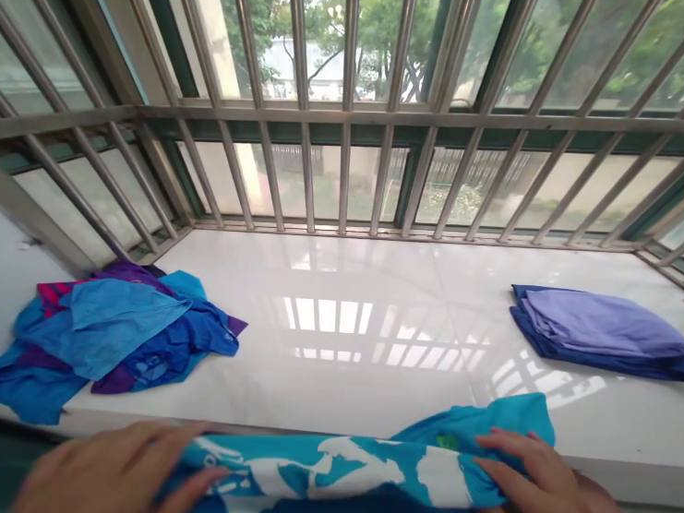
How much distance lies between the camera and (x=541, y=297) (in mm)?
647

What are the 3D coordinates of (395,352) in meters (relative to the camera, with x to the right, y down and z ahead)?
(0.363, 0.858, 1.892)

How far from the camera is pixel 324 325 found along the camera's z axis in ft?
4.771

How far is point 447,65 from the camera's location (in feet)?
1.916

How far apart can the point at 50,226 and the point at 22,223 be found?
0.035 meters

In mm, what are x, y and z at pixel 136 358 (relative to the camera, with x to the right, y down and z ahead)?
(-350, 230, 472)

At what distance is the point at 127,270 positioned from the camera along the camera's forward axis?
684 millimetres

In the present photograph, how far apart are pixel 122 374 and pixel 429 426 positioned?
0.505 m

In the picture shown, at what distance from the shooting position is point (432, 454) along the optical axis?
281 millimetres

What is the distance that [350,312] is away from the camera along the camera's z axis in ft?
4.304

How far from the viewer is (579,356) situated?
517 millimetres

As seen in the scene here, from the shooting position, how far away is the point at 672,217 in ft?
2.789

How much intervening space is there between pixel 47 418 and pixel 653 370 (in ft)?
3.528

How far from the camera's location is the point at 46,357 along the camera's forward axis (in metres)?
0.468

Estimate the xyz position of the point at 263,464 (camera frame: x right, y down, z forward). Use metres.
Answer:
(-0.074, 0.261, 0.256)
